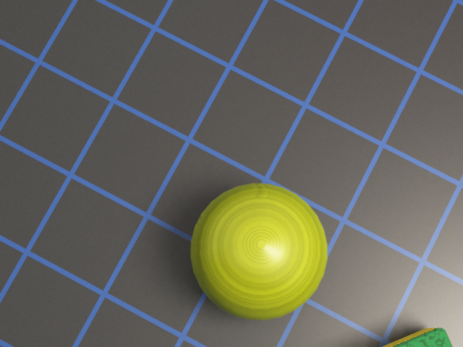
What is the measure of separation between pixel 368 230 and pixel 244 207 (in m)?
0.097

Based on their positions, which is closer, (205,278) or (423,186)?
(205,278)

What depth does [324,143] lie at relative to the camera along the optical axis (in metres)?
0.513

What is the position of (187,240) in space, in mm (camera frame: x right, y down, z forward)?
(-25, 38, 502)

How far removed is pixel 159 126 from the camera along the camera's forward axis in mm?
514

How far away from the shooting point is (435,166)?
51.1 cm

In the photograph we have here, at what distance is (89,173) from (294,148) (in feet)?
0.389

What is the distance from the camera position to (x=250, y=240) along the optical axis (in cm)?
43.1

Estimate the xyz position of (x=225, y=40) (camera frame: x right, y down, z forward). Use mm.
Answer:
(-4, -79, 523)

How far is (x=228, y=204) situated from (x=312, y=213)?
0.044 m

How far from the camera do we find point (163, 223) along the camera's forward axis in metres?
0.504

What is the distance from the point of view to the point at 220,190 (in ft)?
1.665

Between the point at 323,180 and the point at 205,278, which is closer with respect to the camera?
the point at 205,278

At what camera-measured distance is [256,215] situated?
436 millimetres

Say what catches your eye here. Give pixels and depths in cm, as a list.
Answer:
- ball [258, 251]: 43.0 cm

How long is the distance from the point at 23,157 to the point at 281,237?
16.9 cm

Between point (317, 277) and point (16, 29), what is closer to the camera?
point (317, 277)

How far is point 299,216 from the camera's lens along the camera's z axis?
0.442m
